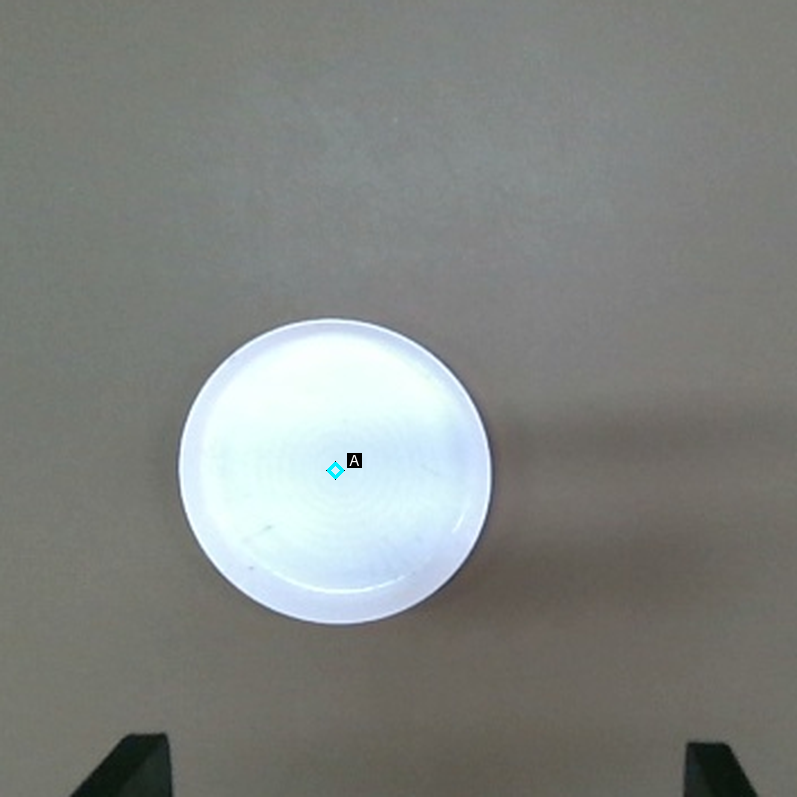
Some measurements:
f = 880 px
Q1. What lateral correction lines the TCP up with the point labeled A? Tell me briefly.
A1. 0.082 m left, more or less.

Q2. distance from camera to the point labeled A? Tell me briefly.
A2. 0.532 m.

